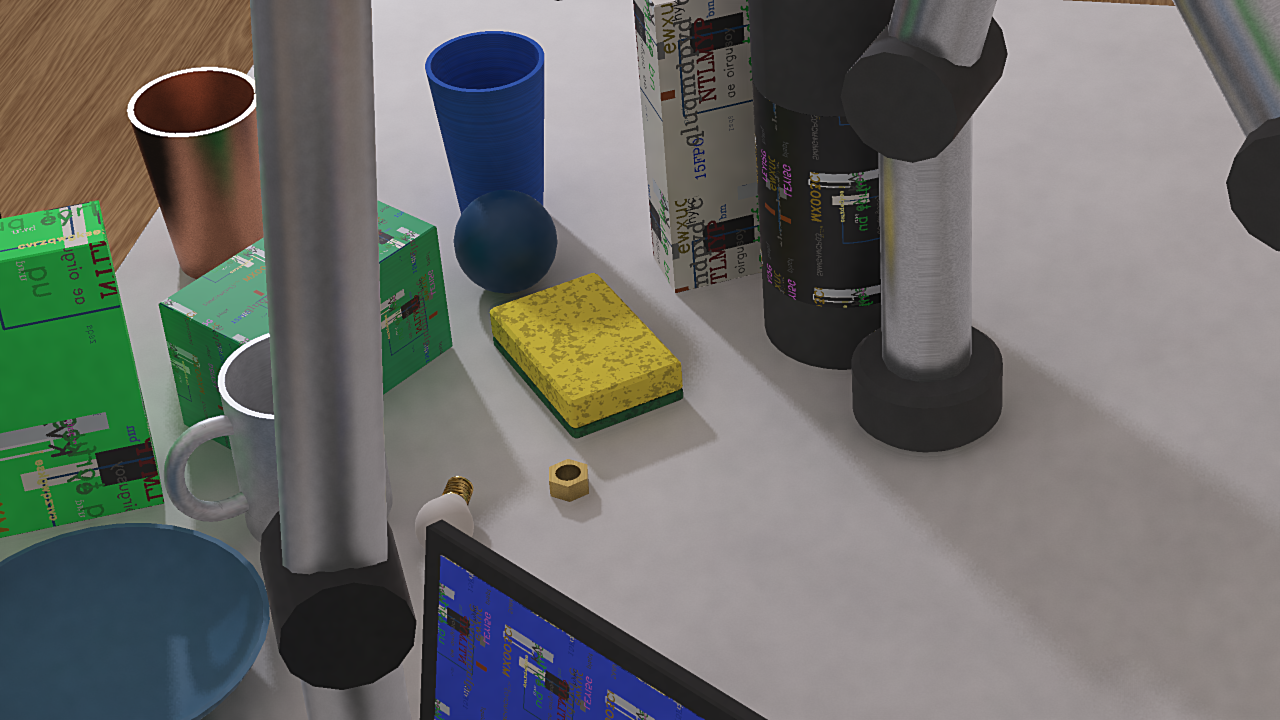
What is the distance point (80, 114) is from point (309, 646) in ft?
8.47

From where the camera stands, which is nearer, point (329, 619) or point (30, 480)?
point (329, 619)

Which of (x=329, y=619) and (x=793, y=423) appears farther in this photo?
(x=793, y=423)

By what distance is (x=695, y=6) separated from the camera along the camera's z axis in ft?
4.55

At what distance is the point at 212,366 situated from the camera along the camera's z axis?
136.8 centimetres

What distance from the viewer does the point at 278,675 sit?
4.135ft

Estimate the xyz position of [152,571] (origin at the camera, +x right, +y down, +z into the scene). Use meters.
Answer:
(-0.234, 0.102, 1.303)

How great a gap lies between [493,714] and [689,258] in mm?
498

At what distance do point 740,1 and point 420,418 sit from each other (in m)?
0.27

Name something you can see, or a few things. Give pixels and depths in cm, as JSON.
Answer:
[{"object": "cup", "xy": [204, 163], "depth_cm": 146.9}, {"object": "nut", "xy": [566, 474], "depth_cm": 135.9}]

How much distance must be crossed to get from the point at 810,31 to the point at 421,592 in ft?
1.07

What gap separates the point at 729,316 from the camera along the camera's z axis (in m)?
1.47

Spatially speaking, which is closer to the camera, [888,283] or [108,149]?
[888,283]

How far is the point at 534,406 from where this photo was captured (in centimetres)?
141.2

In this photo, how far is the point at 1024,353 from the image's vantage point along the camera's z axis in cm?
142.0

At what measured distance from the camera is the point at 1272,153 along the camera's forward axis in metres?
1.09

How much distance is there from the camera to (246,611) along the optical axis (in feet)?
4.16

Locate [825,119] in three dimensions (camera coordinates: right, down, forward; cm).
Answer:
(9.1, -11.8, 132.9)
